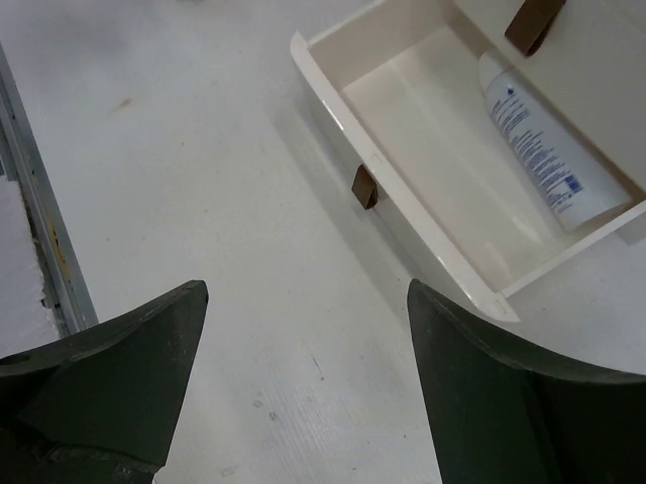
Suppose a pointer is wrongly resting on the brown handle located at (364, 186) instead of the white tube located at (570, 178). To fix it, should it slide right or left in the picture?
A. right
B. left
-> A. right
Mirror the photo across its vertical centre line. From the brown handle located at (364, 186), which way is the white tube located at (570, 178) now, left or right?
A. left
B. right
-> A. left
